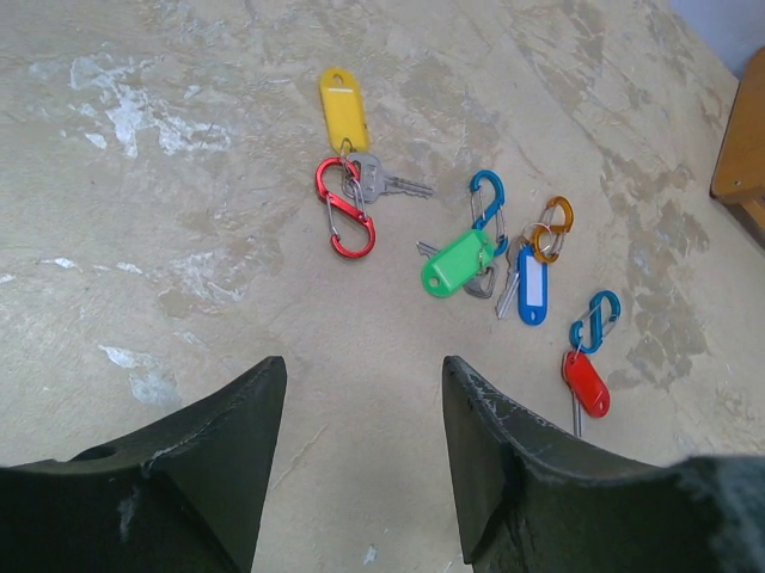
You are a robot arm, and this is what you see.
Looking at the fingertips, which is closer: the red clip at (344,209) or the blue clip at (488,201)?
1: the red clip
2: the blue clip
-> 1
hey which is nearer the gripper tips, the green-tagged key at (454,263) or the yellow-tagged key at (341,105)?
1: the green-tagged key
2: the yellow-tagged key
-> 1
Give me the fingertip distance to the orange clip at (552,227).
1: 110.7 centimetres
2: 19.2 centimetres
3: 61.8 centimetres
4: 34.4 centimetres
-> 2
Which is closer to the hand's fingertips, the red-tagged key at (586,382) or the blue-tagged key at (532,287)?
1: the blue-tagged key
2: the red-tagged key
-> 1
